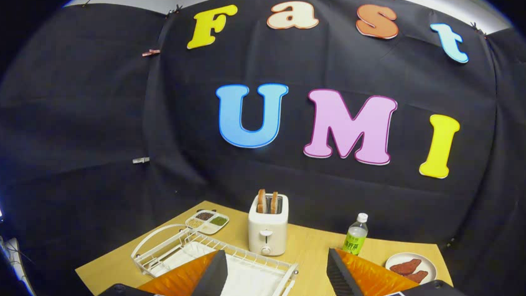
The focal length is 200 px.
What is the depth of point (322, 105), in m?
0.727
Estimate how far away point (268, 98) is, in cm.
76.9
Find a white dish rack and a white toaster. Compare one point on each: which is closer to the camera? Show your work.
White dish rack: at (259, 282), depth ≈ 48.0 cm
White toaster: at (265, 223), depth ≈ 57.0 cm
Depths: 48.0 < 57.0
Answer: white dish rack
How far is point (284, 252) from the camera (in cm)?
63.9
